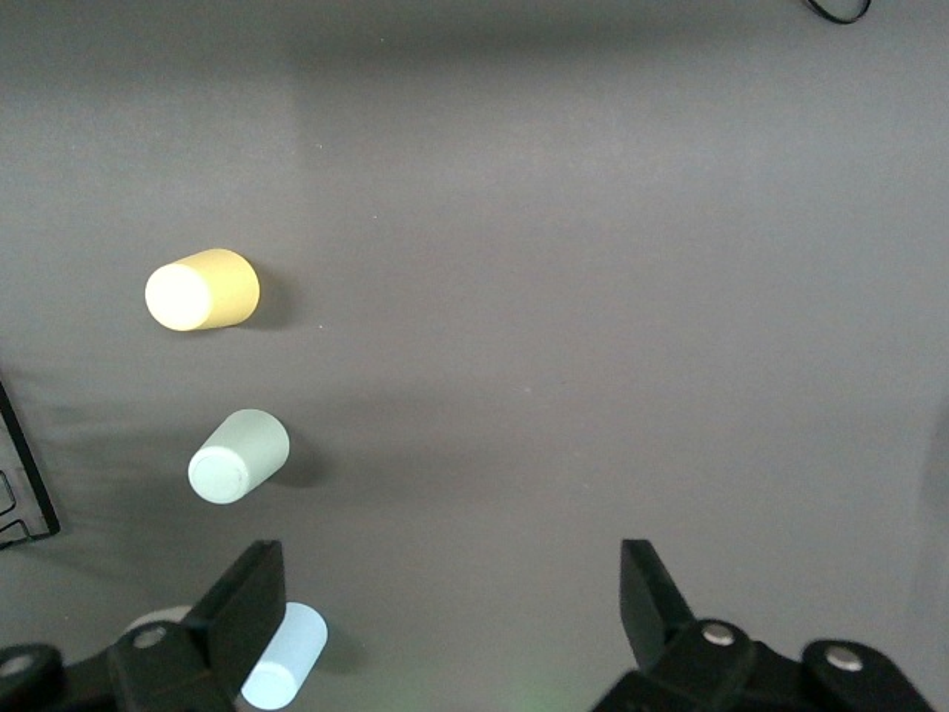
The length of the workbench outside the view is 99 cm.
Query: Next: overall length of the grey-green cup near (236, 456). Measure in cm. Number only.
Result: 10.6
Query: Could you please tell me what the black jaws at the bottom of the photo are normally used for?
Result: They are normally used for gripping and holding objects.
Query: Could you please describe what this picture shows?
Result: Several pale, rounded cup-like objects stand on a plain grey surface, with the black jaws of a gripper at the bottom of the view.
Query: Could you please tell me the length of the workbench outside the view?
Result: The workbench is 99 cm long.
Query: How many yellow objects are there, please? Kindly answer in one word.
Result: One
